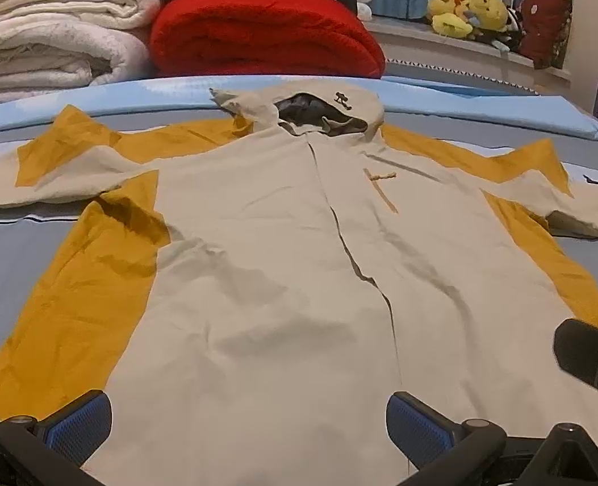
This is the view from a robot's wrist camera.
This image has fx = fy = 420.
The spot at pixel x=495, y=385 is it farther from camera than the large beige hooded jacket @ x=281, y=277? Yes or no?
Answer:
no
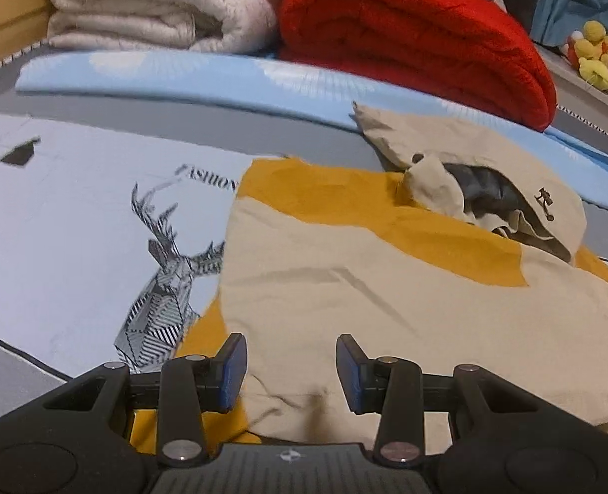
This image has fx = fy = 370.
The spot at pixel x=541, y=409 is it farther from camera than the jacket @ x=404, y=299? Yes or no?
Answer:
no
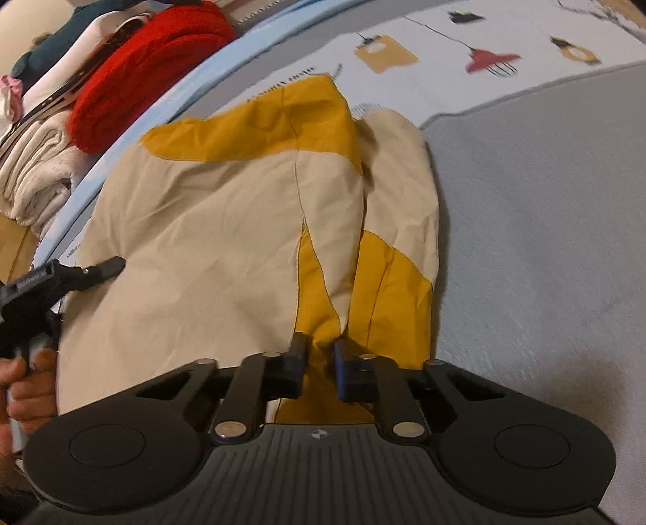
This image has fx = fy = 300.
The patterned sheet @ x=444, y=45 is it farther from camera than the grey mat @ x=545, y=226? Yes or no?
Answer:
yes
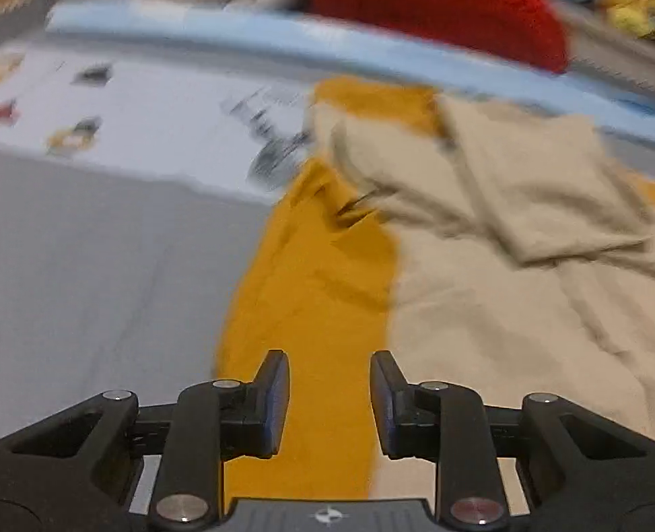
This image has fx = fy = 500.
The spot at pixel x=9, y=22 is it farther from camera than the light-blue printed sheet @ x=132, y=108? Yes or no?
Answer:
yes
